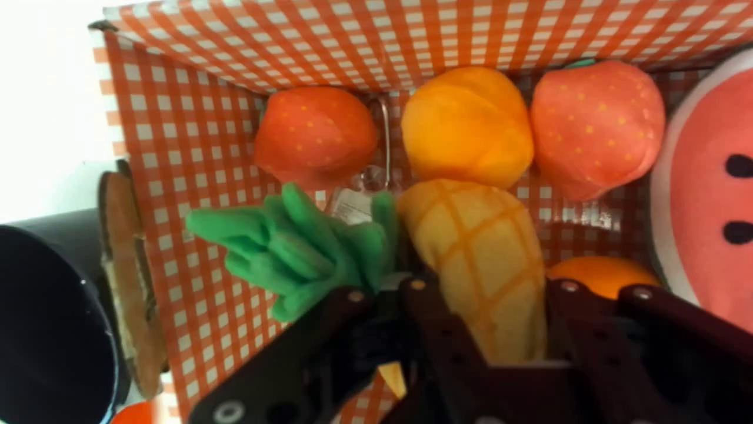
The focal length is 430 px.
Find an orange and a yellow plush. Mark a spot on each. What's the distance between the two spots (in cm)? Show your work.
Orange: at (605, 272), depth: about 17.4 cm
Yellow plush: at (466, 127), depth: about 16.3 cm
Gap across the image: about 8.1 cm
Depth gap = 17.4 - 16.3 = 1.1 cm
Total distance = sqrt(gap across the image^2 + depth gap^2) = sqrt(8.1^2 + 1.1^2) = 8.2 cm
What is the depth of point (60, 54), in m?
0.264
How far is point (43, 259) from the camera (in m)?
0.257
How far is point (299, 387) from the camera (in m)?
0.089
